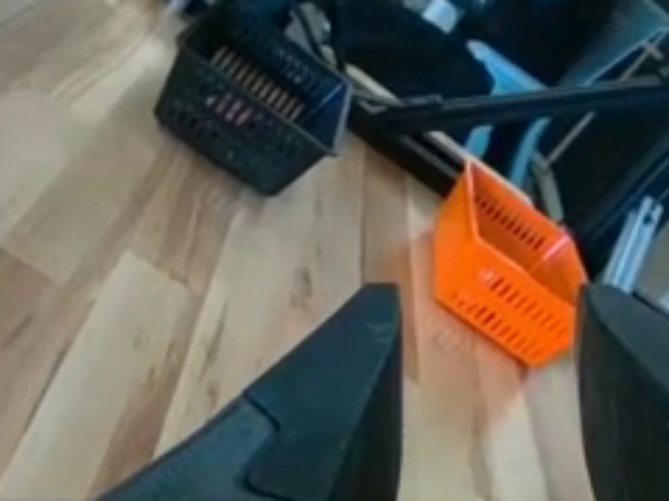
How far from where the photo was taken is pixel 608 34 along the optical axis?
2.101 m

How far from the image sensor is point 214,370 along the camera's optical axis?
408 mm

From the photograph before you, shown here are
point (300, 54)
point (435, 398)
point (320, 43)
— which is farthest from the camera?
point (320, 43)

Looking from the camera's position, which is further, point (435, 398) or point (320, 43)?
point (320, 43)

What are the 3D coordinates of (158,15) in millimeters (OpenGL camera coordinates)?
(-131, 177, -682)

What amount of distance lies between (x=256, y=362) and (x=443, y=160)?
1.374ft

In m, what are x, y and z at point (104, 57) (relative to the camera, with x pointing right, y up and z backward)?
(-0.141, 0.121, -0.569)

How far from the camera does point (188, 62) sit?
20.59 inches

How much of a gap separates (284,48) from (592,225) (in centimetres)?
32.7

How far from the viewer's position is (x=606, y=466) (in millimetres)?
92

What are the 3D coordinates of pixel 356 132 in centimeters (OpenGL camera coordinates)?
(2.1, 10.1, -77.1)

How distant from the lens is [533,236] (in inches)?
28.40

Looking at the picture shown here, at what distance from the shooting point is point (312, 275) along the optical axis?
52.9 cm

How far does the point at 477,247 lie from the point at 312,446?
0.531 meters

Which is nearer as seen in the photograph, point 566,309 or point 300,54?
point 566,309

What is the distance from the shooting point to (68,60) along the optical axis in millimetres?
536

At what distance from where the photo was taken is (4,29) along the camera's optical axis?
20.28 inches

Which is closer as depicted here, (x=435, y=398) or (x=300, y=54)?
(x=435, y=398)

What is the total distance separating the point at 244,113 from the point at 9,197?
16.3cm

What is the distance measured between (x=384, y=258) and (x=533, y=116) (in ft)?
0.747

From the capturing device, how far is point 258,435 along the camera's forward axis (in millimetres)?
69

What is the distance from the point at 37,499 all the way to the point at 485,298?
361 millimetres

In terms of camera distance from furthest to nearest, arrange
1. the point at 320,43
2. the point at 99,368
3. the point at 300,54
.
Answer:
the point at 320,43
the point at 300,54
the point at 99,368
